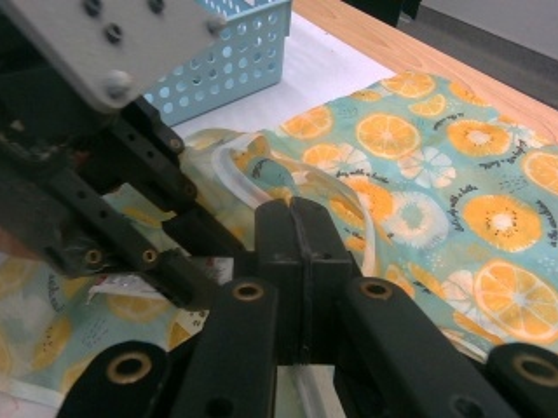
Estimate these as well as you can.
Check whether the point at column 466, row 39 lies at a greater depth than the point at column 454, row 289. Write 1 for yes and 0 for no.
1

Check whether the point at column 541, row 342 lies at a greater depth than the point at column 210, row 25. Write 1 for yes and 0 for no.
1

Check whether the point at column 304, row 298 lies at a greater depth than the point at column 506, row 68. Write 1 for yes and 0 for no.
0

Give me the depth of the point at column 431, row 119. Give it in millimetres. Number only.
327

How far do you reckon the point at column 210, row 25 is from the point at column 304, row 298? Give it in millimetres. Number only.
88

